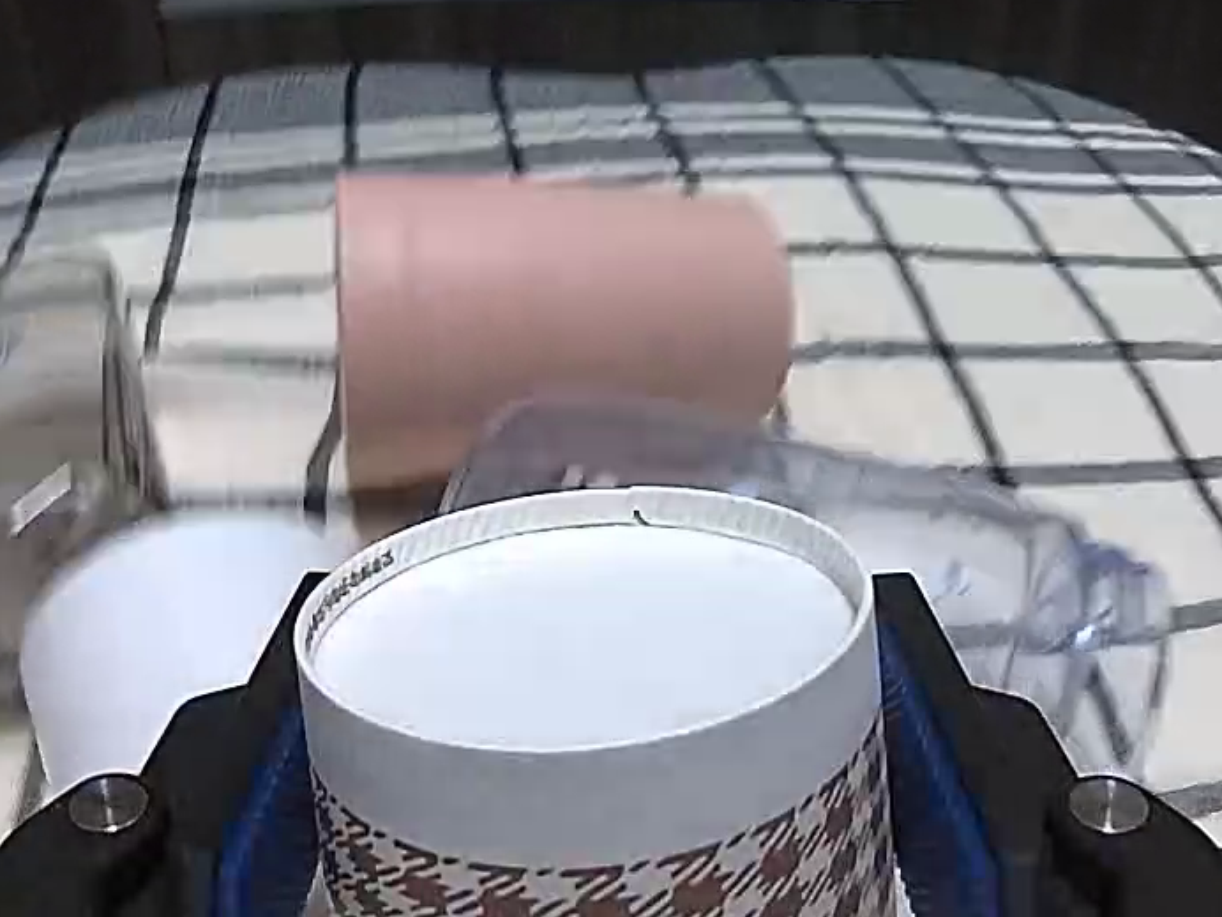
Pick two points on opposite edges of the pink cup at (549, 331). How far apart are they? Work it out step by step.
Actual size ≈ 10.5 cm
Edges: (339, 331), (792, 331)
Apparent size = 792 - 339 = 453 px
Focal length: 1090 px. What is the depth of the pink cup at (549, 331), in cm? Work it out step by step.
Depth = focal length × actual size / apparent size = 1090 × 10.5 / 453 = 25.3 cm
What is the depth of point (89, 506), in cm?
18.6
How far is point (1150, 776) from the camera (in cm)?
19.8
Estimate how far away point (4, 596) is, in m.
0.178
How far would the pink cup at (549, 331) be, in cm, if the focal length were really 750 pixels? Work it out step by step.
Depth = focal length × actual size / apparent size = 750 × 10.5 / 453 = 17.4 cm
